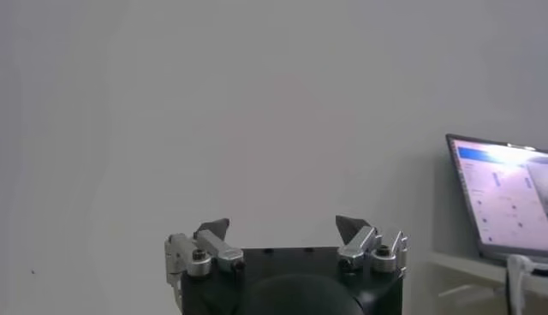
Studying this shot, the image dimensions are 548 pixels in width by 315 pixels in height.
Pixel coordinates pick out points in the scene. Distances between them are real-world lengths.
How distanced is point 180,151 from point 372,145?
1.305 feet

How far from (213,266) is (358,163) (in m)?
0.502

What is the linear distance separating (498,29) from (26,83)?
105.3 centimetres

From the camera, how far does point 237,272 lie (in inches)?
5.79

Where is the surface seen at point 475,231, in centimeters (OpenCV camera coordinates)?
(36.2, 12.9, 51.4)

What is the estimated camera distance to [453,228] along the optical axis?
2.079ft

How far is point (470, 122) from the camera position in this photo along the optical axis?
682mm

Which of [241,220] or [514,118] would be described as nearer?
[241,220]

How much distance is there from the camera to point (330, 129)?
23.64 inches

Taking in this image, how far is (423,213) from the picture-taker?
0.624 meters

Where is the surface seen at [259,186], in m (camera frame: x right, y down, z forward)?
(-0.034, 0.050, 0.556)

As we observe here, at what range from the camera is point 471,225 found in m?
0.523

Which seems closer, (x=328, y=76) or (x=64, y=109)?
(x=64, y=109)

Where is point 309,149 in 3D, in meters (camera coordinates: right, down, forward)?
(0.067, -0.024, 0.586)

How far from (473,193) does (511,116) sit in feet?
1.013

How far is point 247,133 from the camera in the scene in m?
0.558

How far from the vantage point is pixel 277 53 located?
582 mm

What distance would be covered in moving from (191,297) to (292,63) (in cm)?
53.6

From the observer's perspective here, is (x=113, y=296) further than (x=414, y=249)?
No

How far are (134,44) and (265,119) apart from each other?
272mm

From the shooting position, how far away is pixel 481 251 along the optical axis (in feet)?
1.619
